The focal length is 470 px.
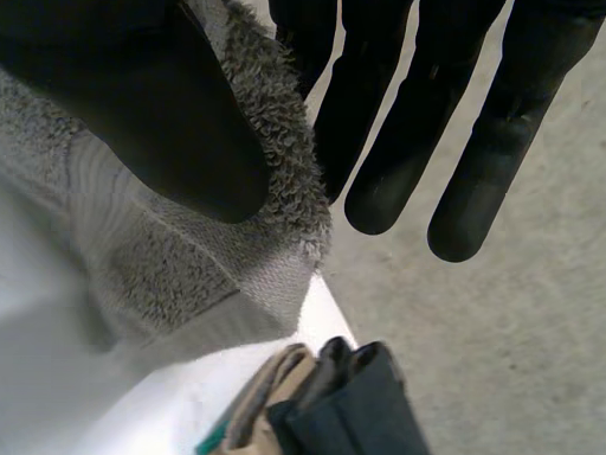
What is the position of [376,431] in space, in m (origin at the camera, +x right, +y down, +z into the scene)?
(0.054, 0.149, 0.333)

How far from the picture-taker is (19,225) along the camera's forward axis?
0.36 metres

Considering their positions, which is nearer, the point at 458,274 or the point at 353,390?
the point at 353,390

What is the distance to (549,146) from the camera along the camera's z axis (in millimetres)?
625

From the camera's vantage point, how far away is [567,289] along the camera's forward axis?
2.115 ft

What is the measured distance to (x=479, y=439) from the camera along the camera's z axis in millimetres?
727

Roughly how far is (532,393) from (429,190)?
0.35 metres

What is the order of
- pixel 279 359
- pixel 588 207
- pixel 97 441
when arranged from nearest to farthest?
pixel 97 441 < pixel 279 359 < pixel 588 207

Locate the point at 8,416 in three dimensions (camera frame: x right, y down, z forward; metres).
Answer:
(-0.184, 0.118, 0.289)

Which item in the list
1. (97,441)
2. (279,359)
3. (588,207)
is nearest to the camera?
(97,441)

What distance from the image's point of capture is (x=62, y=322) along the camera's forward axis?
0.35 meters

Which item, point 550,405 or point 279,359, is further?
point 550,405

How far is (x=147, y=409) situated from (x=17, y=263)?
150 mm

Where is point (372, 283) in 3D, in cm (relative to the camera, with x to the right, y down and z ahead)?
(11.2, 9.1, 75.0)

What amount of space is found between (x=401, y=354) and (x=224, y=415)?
39.3 cm

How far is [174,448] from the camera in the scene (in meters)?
0.38

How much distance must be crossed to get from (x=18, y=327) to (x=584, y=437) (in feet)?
2.45

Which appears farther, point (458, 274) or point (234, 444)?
point (458, 274)

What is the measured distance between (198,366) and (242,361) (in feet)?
0.22

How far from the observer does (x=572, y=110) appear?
60.8 cm

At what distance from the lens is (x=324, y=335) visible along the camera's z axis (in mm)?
690

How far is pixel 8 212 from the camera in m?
0.35

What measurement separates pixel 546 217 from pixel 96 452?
23.78 inches
